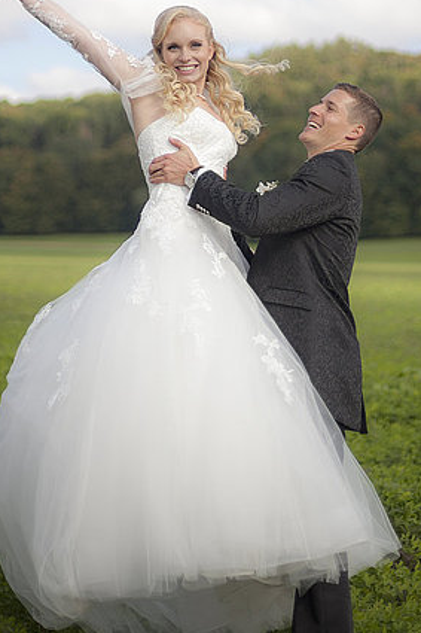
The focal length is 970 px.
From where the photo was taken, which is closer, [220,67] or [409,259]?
[220,67]

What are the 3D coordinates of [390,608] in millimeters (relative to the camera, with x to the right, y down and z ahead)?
(856, 1386, 4704)

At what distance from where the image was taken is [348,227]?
4.14 metres

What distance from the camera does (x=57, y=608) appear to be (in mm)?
3832

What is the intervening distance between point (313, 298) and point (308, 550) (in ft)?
3.36

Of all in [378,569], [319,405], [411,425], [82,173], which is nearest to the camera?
[319,405]

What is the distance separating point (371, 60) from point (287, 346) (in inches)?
2771

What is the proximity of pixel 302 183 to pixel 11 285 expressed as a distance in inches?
900

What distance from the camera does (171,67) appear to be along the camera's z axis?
421cm

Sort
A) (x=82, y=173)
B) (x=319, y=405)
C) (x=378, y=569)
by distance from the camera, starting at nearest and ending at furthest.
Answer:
(x=319, y=405)
(x=378, y=569)
(x=82, y=173)

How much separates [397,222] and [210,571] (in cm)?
5755

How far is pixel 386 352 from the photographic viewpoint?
558 inches

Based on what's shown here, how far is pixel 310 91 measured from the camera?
62.9 m

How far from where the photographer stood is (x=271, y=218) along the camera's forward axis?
3823mm

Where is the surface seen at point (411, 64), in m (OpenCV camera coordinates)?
(14.83, -18.56, 70.99)

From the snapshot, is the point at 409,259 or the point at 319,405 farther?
the point at 409,259

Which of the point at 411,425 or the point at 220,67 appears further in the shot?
the point at 411,425

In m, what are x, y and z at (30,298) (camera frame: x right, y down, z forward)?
(-4.15, -0.41, 22.21)

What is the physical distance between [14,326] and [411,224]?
46783 millimetres

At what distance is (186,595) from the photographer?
4.21 meters

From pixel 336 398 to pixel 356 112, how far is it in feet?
4.02

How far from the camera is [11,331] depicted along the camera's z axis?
15.7 meters

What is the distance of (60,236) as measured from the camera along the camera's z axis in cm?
6472
